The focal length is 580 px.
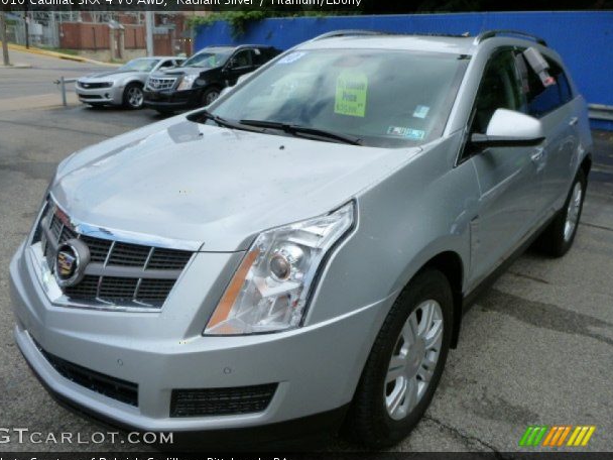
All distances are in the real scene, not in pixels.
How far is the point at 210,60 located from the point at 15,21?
154 ft

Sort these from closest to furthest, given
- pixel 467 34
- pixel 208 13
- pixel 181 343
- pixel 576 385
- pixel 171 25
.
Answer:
1. pixel 181 343
2. pixel 576 385
3. pixel 467 34
4. pixel 208 13
5. pixel 171 25

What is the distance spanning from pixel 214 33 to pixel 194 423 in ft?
74.1

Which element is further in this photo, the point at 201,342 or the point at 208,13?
the point at 208,13

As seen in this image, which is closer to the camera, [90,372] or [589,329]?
[90,372]

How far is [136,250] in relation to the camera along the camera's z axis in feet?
6.65

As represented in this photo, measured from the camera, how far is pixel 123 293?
79.8 inches

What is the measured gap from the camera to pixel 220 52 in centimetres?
1384

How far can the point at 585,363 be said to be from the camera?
3279mm

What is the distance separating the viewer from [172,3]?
103 feet

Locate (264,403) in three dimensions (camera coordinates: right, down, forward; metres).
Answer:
(-0.14, 0.59, 1.96)

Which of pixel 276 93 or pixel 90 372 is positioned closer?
pixel 90 372

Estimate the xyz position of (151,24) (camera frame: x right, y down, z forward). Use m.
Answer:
(-6.32, -8.37, 23.45)

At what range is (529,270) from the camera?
4632 millimetres

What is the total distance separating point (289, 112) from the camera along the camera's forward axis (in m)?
3.22

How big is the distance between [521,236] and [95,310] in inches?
104

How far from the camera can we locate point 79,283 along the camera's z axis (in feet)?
6.89

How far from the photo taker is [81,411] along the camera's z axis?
207cm

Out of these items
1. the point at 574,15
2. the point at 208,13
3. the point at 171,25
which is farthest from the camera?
the point at 171,25

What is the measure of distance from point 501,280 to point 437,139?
6.96 feet

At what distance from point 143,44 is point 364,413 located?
6068cm

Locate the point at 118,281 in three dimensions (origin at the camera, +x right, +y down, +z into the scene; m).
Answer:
(-0.67, 0.18, 2.03)

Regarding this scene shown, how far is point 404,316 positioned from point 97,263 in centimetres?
117
